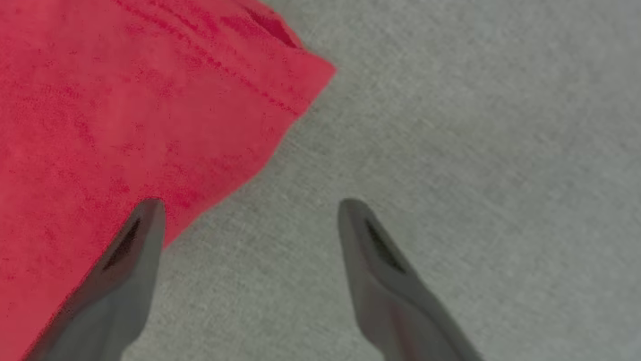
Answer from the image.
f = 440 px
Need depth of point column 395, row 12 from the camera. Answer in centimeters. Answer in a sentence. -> The camera sees point column 395, row 12 at a depth of 14.1 cm.
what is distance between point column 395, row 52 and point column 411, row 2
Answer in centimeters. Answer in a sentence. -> The distance from point column 395, row 52 to point column 411, row 2 is 1.6 cm.
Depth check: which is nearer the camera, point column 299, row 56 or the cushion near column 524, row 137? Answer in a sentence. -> Between point column 299, row 56 and the cushion near column 524, row 137, the one that comes first in depth is point column 299, row 56.
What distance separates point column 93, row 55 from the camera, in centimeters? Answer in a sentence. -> By my estimate, point column 93, row 55 is 11.0 cm from the camera.
